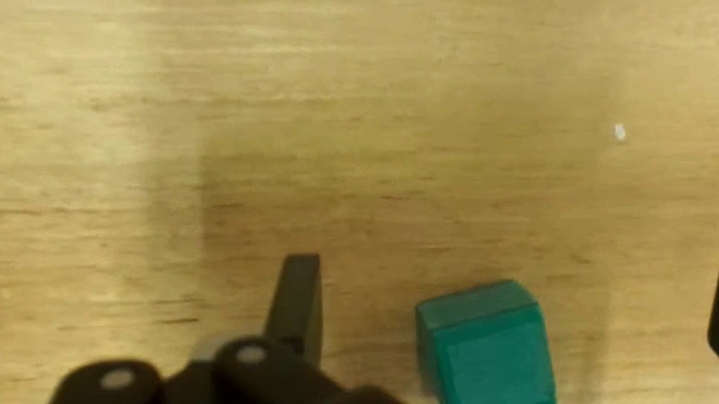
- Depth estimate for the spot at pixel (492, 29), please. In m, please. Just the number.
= 0.210
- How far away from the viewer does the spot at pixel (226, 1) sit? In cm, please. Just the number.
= 20.1
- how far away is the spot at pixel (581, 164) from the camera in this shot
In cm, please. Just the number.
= 22.2
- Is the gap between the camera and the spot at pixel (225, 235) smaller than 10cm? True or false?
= False.
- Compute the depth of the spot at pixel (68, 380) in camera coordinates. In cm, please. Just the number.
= 10.6
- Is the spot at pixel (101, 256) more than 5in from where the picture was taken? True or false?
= True.
